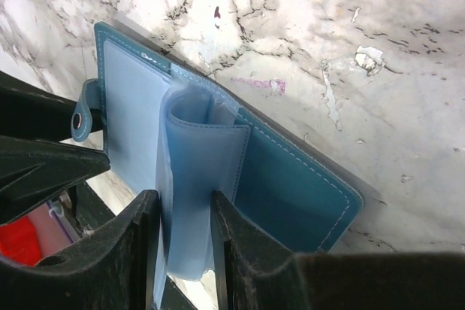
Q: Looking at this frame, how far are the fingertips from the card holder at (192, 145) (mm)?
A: 34
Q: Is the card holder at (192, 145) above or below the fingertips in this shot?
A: above
